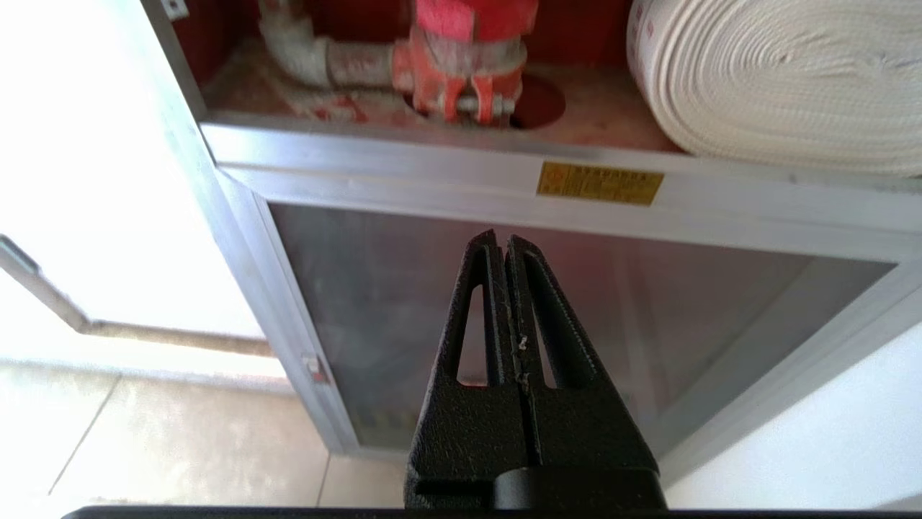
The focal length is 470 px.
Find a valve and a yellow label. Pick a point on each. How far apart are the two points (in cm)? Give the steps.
Valve: pixel (467, 64), depth: about 35.1 cm
Yellow label: pixel (600, 182), depth: about 36.0 cm
Difference in the image plane: about 13.4 cm
Depth difference = 36.0 - 35.1 = 0.9 cm
Straight-line distance = sqrt(difference in the image plane^2 + depth difference^2) = sqrt(13.4^2 + 0.9^2) = 13.4 cm
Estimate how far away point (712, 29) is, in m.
0.31
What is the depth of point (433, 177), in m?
0.37
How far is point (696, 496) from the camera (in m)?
0.83
